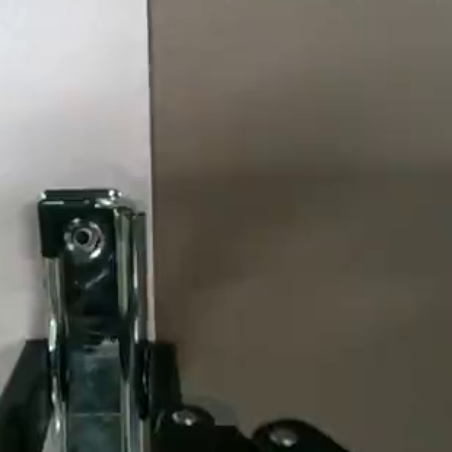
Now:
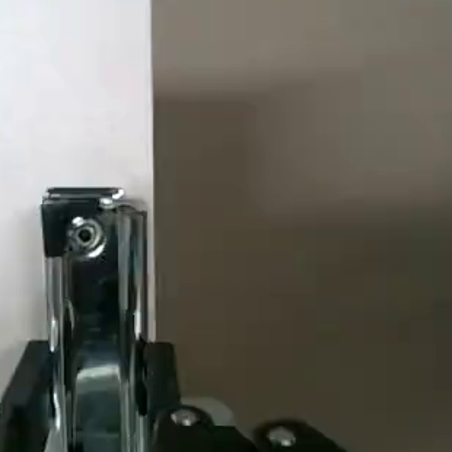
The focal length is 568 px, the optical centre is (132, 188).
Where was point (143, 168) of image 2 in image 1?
moved
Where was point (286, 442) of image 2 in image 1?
on the gripper
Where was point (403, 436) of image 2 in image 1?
out of view
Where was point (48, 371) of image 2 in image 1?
on the gripper
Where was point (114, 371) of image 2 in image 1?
moved
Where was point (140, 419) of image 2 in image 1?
moved
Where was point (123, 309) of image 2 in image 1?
moved
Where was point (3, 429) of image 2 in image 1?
on the gripper
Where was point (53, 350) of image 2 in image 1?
moved
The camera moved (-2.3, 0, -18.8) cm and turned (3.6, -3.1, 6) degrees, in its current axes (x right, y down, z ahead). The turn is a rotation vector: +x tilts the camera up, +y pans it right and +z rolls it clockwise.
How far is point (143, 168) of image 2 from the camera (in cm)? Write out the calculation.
In image 1: it moved, so can't triangulate
Depth ≈ 14.8 cm
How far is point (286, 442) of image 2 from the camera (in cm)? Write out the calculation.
In image 1: it moves with the camera, so can't triangulate
Depth ≈ 9.9 cm
